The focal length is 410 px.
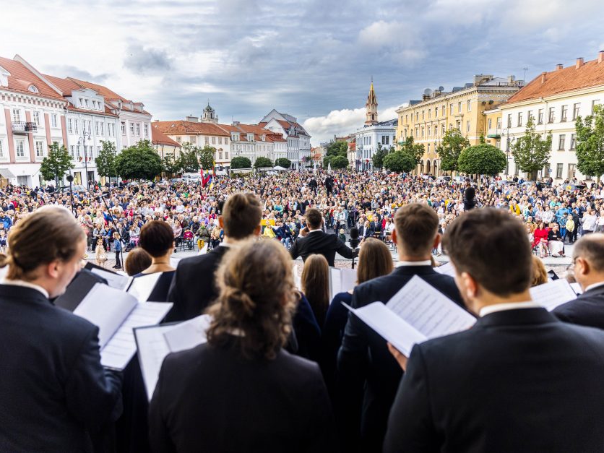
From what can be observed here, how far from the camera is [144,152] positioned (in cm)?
4164

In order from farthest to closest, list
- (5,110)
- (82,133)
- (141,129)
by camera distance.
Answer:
(141,129), (82,133), (5,110)

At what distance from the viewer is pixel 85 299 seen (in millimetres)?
2298

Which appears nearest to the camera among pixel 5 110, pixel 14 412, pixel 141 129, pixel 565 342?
pixel 565 342

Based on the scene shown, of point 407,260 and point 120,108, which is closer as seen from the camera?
point 407,260

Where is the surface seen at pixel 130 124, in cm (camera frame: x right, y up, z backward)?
(-2302, 1368, -5642)

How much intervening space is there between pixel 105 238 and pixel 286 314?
1415 cm

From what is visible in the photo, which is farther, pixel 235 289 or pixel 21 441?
pixel 21 441

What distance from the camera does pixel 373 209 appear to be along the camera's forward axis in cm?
1925

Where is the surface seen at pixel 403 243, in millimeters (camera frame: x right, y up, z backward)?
(624, -107, -2522)

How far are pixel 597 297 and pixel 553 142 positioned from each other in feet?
148

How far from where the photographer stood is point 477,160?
3889cm

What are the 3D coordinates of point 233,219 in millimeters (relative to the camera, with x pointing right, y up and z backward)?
(-478, 45, -2898)

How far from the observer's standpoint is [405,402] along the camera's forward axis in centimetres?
148

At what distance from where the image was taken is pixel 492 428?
1.36 m

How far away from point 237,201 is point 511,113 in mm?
52427

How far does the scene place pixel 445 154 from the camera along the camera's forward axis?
51205 millimetres

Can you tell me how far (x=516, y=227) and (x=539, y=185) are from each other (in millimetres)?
30331

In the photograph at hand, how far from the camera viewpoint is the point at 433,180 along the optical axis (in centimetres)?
3748

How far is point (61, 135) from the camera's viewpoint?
44327 mm

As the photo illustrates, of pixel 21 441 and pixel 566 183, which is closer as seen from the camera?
pixel 21 441

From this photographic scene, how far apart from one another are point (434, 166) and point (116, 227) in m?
60.7

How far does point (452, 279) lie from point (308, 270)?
1.50 meters
